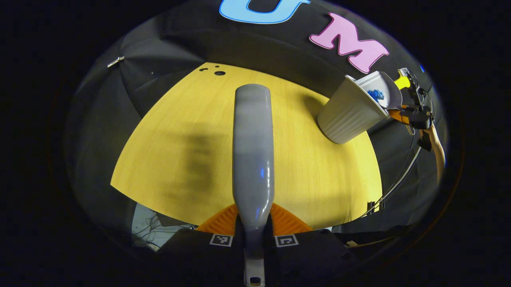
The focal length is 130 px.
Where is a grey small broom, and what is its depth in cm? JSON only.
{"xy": [253, 151], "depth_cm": 10.7}
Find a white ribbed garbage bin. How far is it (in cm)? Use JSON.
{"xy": [347, 113], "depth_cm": 32.3}
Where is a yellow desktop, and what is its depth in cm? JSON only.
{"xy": [179, 160], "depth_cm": 26.7}
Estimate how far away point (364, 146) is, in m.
0.499
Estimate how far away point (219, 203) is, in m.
0.244
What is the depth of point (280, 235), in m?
0.068
